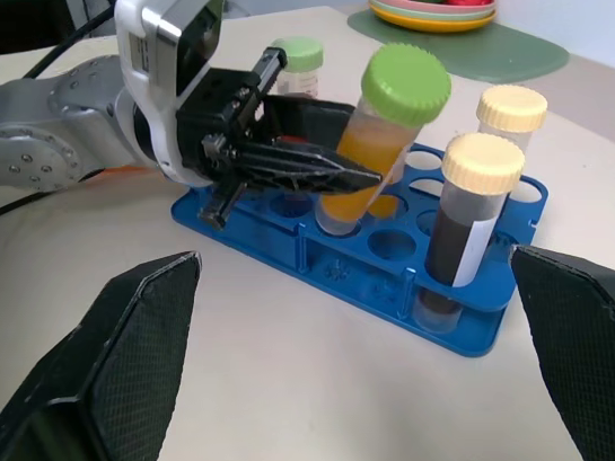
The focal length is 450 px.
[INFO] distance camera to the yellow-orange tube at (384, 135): 20.3 cm
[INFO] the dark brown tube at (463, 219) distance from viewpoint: 20.2 cm
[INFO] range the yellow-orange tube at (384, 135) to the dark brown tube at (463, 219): 5.2 cm
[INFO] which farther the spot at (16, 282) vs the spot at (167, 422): the spot at (16, 282)
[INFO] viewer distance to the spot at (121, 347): 6.5 cm
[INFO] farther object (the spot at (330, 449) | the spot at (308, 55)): the spot at (308, 55)
